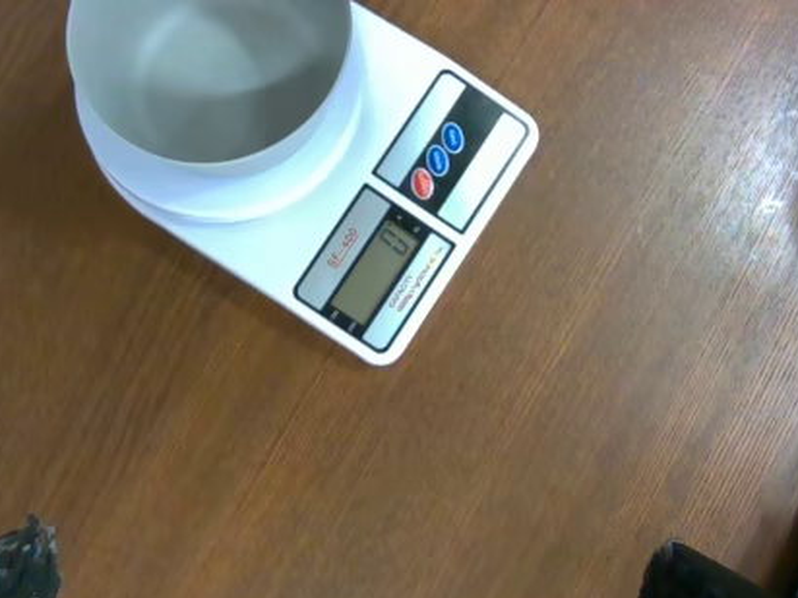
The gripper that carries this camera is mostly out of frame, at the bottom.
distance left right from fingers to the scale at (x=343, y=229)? left by 0.7 centimetres
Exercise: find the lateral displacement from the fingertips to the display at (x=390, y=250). right by 1.6 centimetres
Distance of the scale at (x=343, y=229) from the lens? ~31.5 centimetres
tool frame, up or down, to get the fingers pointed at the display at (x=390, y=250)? down
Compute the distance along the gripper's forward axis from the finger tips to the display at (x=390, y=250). ~23.5 centimetres
